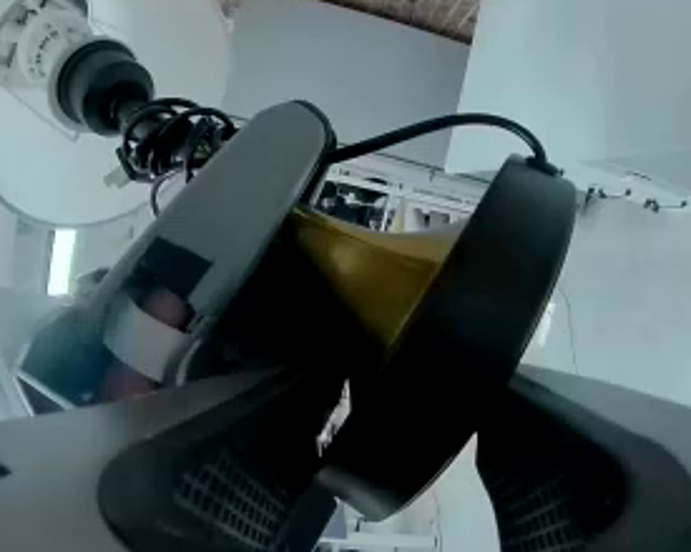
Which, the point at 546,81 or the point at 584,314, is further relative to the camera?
the point at 584,314

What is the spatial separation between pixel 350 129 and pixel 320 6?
0.48 metres

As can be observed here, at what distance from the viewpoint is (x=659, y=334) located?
915 mm

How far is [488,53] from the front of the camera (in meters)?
0.71

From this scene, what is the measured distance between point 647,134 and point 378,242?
35.9cm

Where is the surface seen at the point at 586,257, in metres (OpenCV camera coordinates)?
(0.893, -0.033, 1.265)

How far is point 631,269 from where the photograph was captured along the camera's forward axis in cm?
103.9

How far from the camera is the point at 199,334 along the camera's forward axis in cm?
10.0

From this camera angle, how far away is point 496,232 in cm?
9.1

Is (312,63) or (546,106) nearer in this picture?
(546,106)

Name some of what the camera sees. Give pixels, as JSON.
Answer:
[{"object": "shade", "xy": [38, 179]}]

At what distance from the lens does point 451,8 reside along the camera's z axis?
41.25 inches

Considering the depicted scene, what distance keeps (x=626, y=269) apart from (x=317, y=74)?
1.25 metres

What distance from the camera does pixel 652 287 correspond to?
951mm

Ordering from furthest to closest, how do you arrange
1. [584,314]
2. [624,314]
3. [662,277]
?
[584,314], [624,314], [662,277]

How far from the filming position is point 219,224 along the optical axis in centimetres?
10.3

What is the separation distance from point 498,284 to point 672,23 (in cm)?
38.4

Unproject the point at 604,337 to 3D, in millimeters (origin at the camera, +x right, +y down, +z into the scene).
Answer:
(862, 251, 1150)
